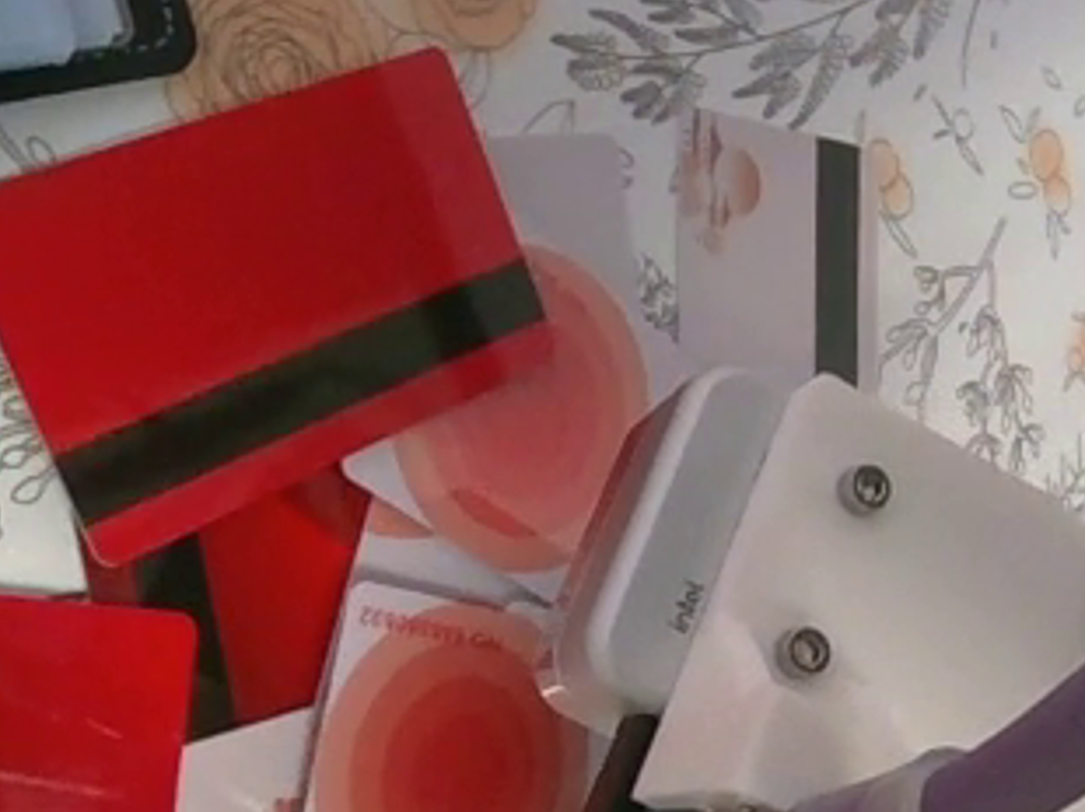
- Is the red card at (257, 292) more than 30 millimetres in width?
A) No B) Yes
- B
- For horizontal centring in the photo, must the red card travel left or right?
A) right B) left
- A
